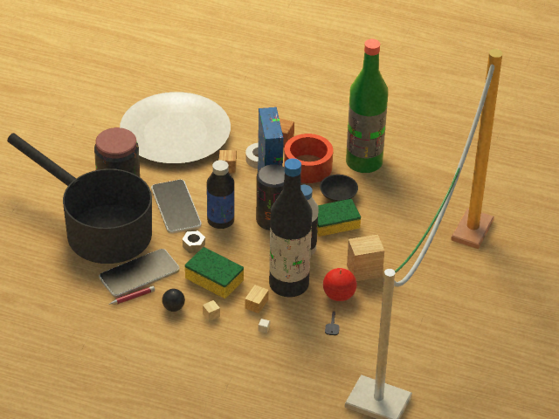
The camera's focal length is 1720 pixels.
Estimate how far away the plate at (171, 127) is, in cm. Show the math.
True size ≈ 22.4 cm
Opposite edges: (121, 127), (230, 127)
Size in the image = 230 − 121 = 109 px
Depth = focal length × true size ÷ size in the image = 1720 × 22.4 ÷ 109 = 353.5 cm
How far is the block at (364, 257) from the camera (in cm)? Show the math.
True size ≈ 8.2 cm
Opposite edges: (362, 237), (368, 279)
Size in the image = √((368 − 362)² + (279 − 237)²) = 42 px
Depth = focal length × true size ÷ size in the image = 1720 × 8.2 ÷ 42 = 335.8 cm
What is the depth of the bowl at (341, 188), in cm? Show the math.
True size ≈ 7.5 cm
Opposite edges: (320, 188), (357, 188)
Size in the image = 357 − 320 = 37 px
Depth = focal length × true size ÷ size in the image = 1720 × 7.5 ÷ 37 = 348.6 cm
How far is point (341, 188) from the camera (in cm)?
346.0
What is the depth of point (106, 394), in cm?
305.5
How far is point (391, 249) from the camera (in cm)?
334.1
